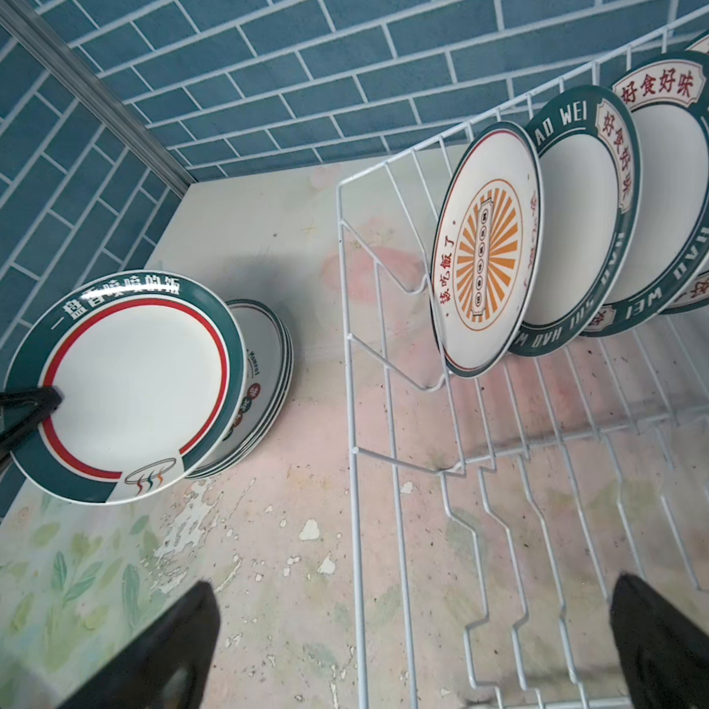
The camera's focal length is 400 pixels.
If the picture stays fixed, which way must the frame move to put the white-backed plate at (488, 230) in the centre, left or right?
right
Is the claim 'the green-rimmed plate at (681, 99) is not on the left side of the photo' correct?
yes
